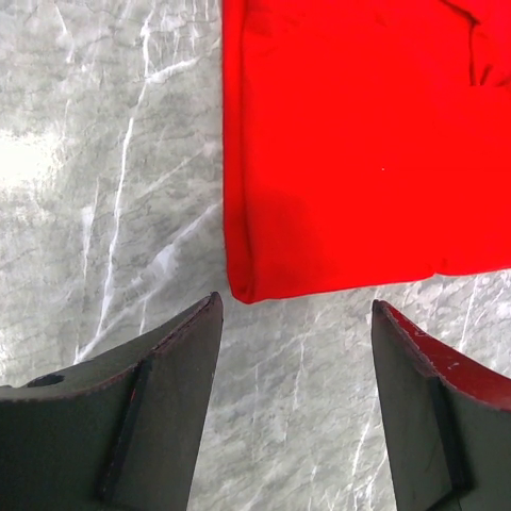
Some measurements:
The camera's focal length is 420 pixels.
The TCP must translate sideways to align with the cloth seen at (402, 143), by 0.07 m right.
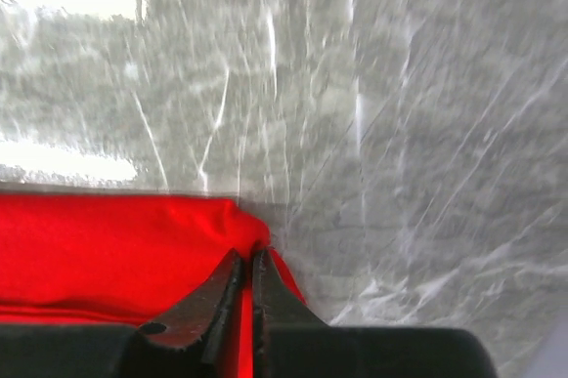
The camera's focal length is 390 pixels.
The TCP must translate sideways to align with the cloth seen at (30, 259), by 0.09 m left.
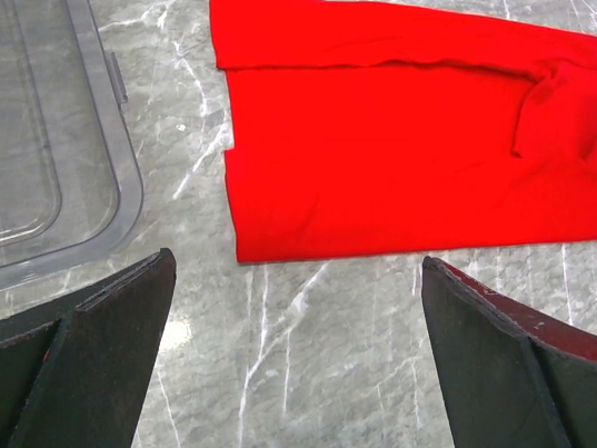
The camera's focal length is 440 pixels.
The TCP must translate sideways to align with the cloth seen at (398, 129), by 0.08 m right.
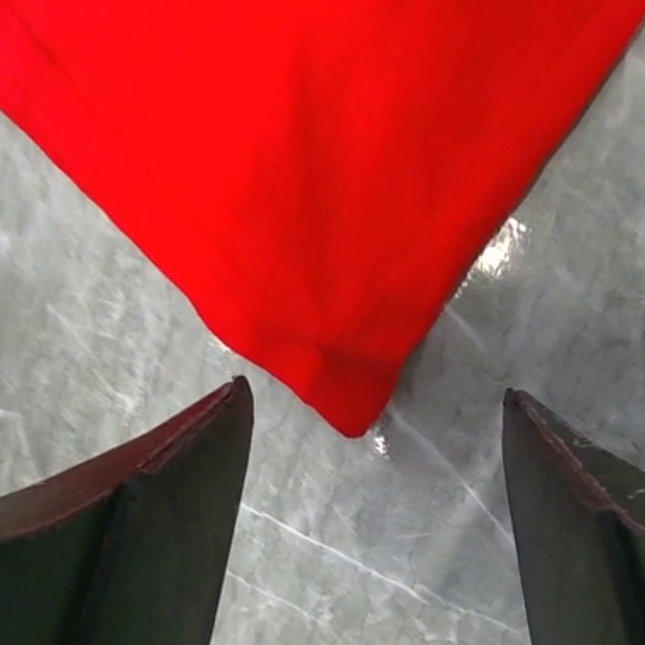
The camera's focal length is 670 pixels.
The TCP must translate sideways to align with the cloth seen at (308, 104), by 0.02 m left.
